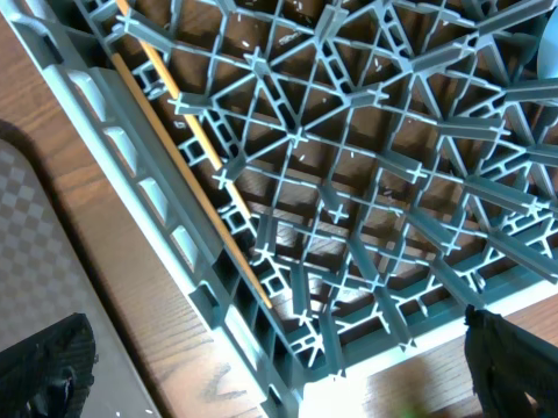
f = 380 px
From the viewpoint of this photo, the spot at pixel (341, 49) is 28.9 cm away.
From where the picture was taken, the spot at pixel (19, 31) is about 20.6 cm away.
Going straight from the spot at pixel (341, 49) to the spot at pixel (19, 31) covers 21.2 cm.
